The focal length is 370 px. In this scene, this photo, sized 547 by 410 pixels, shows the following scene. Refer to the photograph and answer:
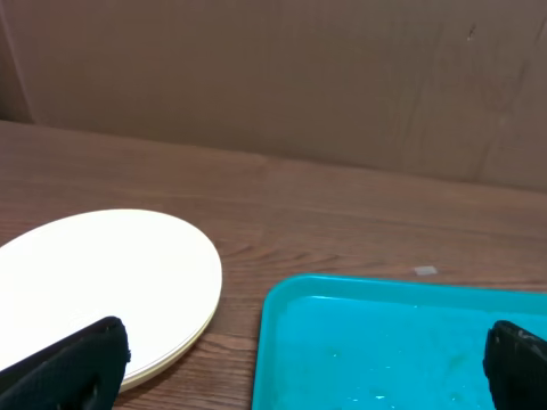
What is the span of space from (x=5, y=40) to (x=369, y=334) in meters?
0.636

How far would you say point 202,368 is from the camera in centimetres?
27.0

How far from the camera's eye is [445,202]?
0.527 meters

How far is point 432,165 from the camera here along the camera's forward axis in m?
0.592

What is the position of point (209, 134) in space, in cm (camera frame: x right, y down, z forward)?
(-10.1, -11.1, 60.2)

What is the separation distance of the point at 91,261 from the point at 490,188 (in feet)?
1.899

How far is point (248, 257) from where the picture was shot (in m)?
0.381

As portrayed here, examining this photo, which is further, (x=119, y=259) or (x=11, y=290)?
(x=119, y=259)

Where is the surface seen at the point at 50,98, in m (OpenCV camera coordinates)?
(-0.345, -0.166, 0.605)

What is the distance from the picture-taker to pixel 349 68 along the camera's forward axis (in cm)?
52.2

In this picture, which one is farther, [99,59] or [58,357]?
[99,59]

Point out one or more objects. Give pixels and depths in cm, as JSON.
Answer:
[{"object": "brown cardboard wall", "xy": [282, 68], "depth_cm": 53.3}]

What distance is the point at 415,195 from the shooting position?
1.761ft

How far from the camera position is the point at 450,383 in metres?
0.268

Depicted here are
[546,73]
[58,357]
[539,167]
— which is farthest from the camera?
[539,167]

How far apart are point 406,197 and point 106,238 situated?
0.390 meters

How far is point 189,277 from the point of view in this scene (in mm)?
336

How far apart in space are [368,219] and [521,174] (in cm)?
32.7
